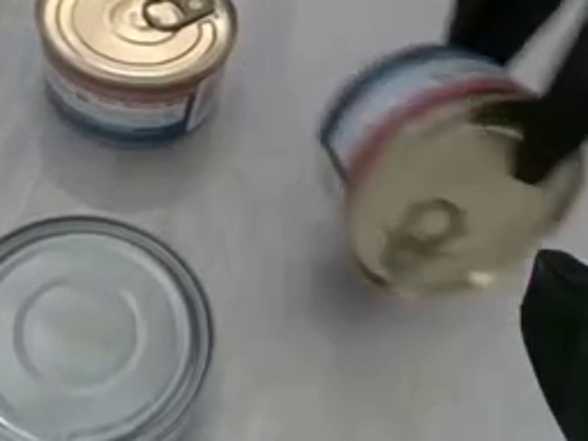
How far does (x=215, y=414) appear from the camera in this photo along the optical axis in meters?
0.269

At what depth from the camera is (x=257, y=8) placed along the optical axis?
0.404 meters

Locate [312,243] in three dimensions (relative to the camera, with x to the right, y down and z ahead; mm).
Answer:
(7, 9, 322)

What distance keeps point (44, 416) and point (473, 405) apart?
6.35 inches

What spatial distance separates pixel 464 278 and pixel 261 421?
0.089m

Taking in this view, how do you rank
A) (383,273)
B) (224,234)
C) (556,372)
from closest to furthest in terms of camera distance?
(556,372) → (383,273) → (224,234)

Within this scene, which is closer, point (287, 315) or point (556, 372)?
point (556, 372)

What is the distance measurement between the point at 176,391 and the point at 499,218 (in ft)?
0.403

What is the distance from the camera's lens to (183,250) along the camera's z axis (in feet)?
0.995

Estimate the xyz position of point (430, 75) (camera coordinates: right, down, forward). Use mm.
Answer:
(43, -47, 248)

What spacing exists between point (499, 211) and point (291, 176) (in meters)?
0.105

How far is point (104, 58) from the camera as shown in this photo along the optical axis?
0.294m

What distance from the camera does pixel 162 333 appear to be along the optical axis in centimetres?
24.2

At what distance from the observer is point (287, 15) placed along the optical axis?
40.6 centimetres

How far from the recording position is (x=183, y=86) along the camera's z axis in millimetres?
300

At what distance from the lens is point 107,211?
0.305 meters

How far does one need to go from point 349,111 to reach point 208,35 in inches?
3.60

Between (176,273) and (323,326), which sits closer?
(176,273)

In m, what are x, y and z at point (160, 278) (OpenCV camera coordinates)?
(-0.046, 0.019, 0.252)

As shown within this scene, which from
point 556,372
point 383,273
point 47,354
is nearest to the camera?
point 556,372

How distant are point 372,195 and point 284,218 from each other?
8.6cm

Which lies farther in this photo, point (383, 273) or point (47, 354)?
point (383, 273)

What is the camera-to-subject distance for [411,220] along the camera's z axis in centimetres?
25.8
